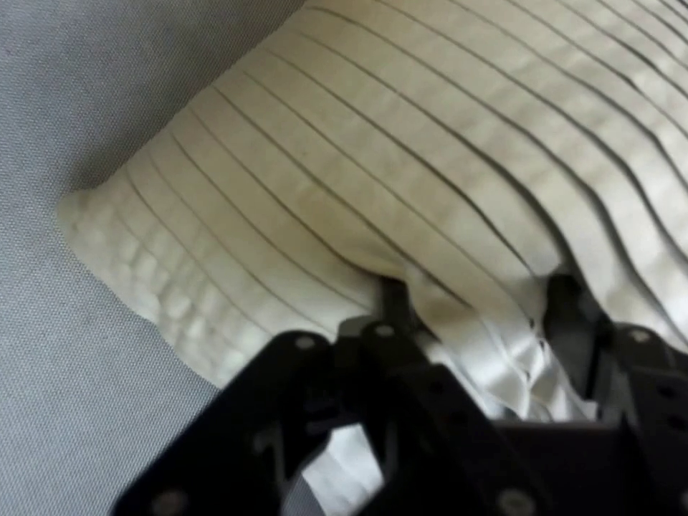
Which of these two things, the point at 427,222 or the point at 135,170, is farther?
the point at 135,170

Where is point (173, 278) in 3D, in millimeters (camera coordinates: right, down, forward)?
(-61, 7, 192)

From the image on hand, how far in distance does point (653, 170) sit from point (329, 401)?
11.2 cm

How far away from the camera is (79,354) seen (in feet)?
0.902

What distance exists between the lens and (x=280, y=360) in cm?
11.2

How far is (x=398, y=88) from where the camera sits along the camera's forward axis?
16.6 cm

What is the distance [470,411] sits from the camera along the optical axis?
0.292ft

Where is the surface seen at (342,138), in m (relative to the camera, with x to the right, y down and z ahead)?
(0.000, -0.038, 0.168)

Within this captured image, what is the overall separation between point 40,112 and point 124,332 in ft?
0.389

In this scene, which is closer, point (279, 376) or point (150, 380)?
point (279, 376)

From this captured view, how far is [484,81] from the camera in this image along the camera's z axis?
0.526ft

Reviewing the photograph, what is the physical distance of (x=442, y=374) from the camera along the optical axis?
0.099 meters

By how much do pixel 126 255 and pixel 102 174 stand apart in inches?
3.65

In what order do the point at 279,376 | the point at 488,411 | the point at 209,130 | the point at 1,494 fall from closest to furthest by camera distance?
the point at 279,376
the point at 488,411
the point at 209,130
the point at 1,494

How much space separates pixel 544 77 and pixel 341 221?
0.250 ft

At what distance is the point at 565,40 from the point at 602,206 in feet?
0.189

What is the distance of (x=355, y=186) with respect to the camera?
0.162m

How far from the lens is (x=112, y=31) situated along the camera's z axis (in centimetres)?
27.8

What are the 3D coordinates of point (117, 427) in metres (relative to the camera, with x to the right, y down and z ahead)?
(-0.116, 0.087, 0.277)

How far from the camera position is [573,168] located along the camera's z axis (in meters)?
0.146

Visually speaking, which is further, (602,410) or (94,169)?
(94,169)

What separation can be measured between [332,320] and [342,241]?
0.079ft

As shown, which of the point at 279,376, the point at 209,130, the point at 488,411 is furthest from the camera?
the point at 209,130
